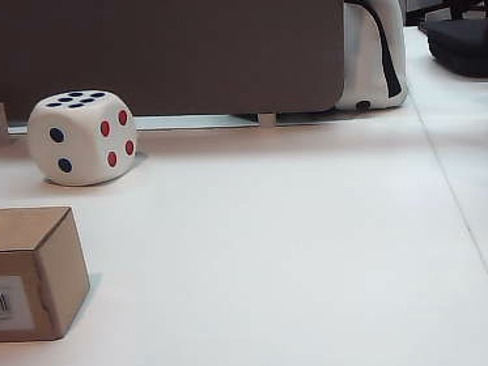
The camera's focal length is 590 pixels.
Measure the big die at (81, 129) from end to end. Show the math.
True size ≈ 10.5 cm
Endpoints: (76, 90), (88, 184)
Size in the image = √((88 - 76)² + (184 - 90)²) = 95 px
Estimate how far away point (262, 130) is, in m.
0.77
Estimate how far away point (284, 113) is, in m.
0.76
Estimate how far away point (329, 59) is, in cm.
72.5
